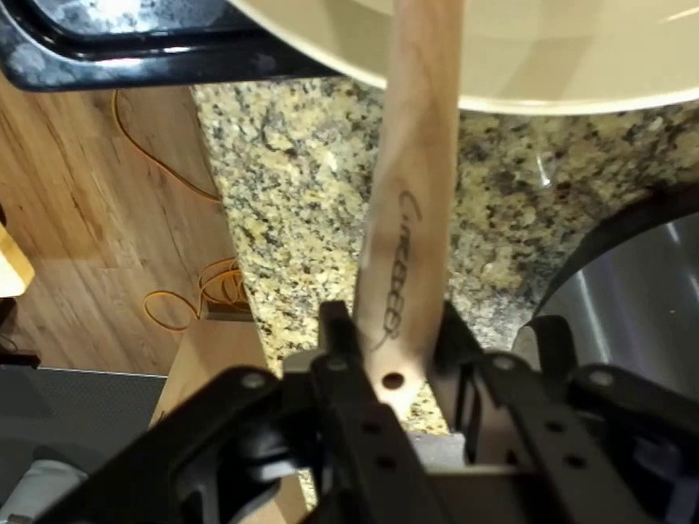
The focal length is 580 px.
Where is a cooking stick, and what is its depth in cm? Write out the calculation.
Pixel: (412, 198)
Edge pixels: (370, 202), (451, 212)
Span in pixels = sqrt((451 - 370)**2 + (212 - 202)**2) = 82 px
Physical span ~ 2.0 cm
Distance = focal length * physical span / span in pixels = 580 * 2.0 / 82 = 14.1 cm
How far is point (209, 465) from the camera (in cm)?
9.9
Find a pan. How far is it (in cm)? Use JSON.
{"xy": [647, 64], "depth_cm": 17.6}
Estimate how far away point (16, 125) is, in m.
1.504
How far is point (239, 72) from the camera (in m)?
0.257
